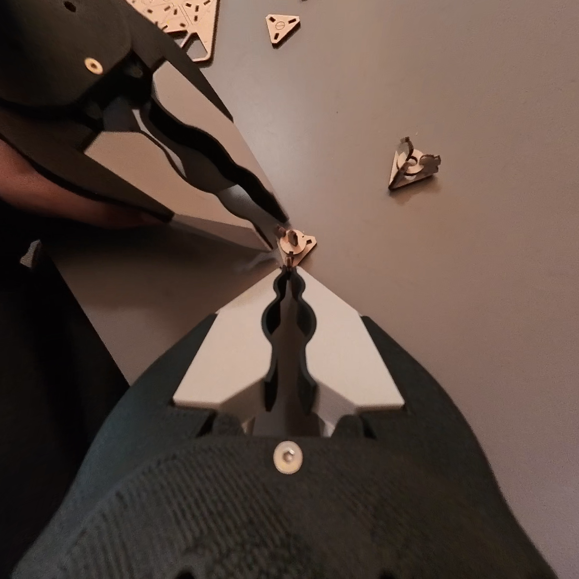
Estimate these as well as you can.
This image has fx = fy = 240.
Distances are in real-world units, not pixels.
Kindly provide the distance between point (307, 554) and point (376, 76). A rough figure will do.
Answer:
0.26 m.
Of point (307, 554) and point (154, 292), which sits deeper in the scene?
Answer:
Point (154, 292).
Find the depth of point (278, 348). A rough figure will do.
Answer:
0.16 m.
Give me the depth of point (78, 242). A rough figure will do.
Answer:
0.20 m.
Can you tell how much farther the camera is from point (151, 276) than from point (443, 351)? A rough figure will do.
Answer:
0.04 m.
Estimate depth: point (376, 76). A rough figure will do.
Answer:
0.18 m.
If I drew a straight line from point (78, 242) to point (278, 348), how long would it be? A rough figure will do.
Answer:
0.19 m.
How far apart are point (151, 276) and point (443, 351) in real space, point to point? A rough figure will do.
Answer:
0.21 m.
